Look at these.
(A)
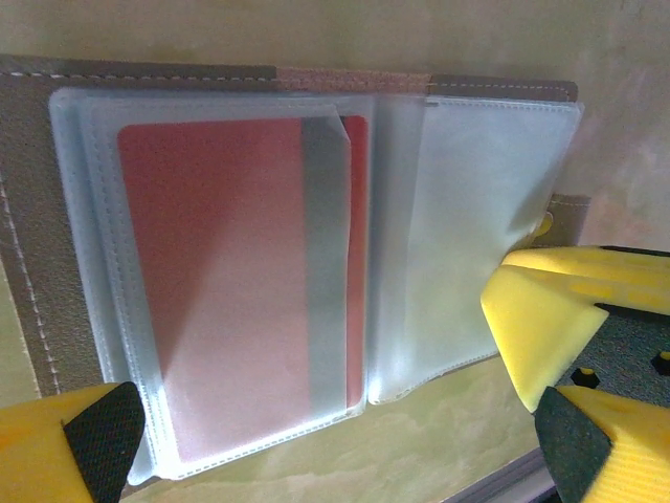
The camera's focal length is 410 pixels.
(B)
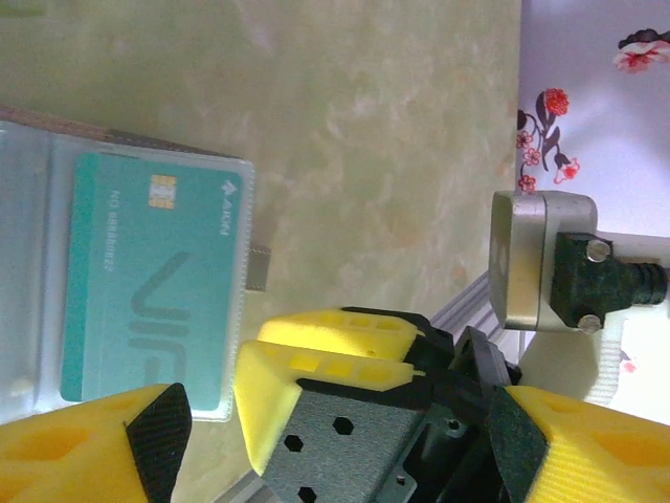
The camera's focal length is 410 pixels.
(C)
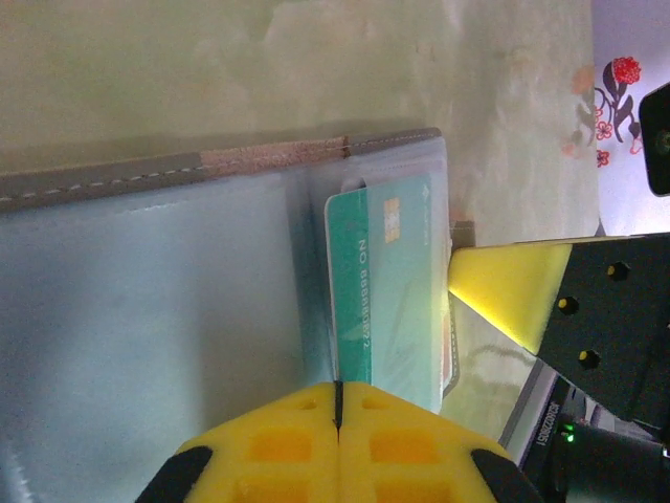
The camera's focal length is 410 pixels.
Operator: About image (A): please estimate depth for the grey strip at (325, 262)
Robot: 10.7 cm
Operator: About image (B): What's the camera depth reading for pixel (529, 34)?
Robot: 44.3 cm
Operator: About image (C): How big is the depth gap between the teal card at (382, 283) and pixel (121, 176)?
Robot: 3.5 cm
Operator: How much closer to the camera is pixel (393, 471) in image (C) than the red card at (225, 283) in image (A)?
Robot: 3.9 cm
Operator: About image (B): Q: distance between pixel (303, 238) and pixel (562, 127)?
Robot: 37.5 cm
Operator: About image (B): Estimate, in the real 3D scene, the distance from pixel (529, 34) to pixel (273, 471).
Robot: 49.6 cm
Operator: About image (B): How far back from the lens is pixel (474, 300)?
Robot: 41.3 cm
